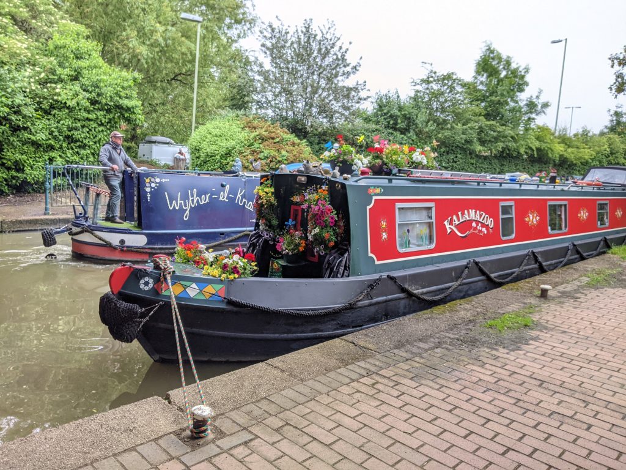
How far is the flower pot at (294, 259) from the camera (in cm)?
591.4
